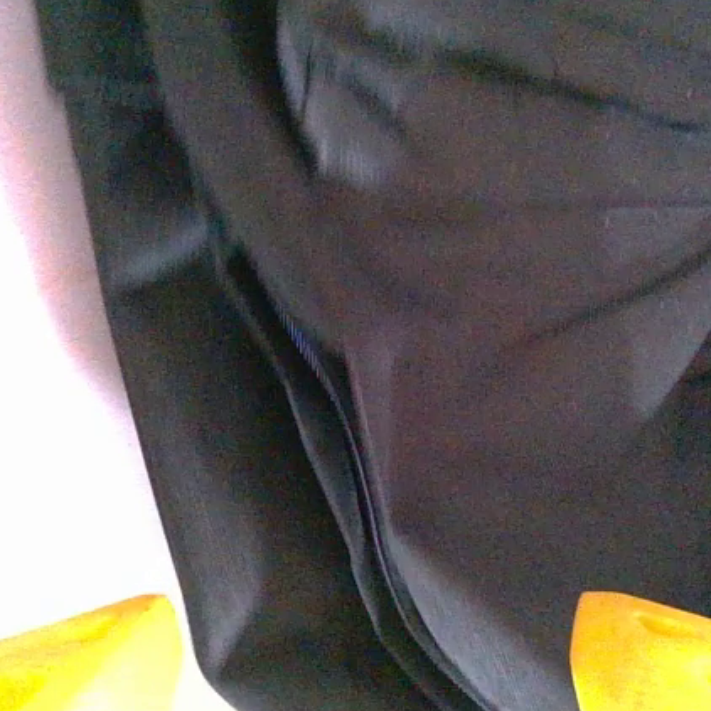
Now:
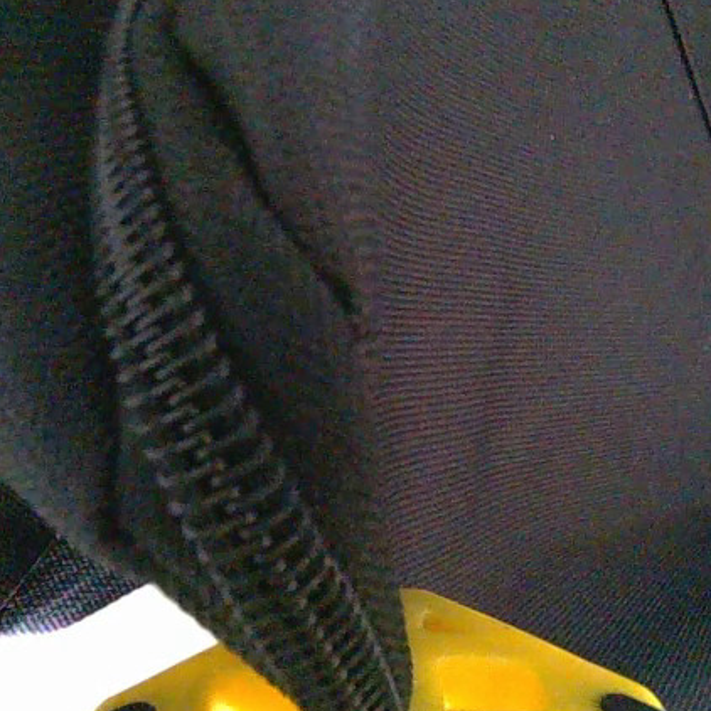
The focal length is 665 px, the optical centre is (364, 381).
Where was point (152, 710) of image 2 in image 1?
on the gripper
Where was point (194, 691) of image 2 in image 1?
on the gripper
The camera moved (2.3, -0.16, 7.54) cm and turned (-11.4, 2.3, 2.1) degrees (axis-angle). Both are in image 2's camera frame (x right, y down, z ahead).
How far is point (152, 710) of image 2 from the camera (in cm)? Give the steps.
In image 1: it moves with the camera, so can't triangulate
Depth ≈ 6.3 cm
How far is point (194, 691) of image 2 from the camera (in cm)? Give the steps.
In image 1: it moves with the camera, so can't triangulate
Depth ≈ 6.6 cm
